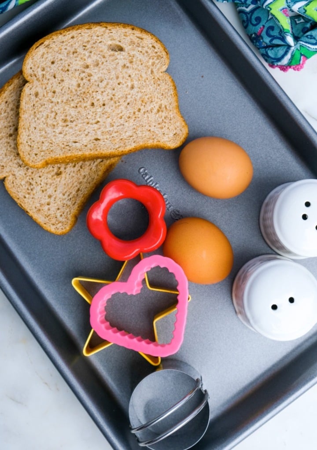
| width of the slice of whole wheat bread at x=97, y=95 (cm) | 12.0 |
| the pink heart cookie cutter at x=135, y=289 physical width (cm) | 7.5 |
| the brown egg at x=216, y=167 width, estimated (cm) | 4.4 |
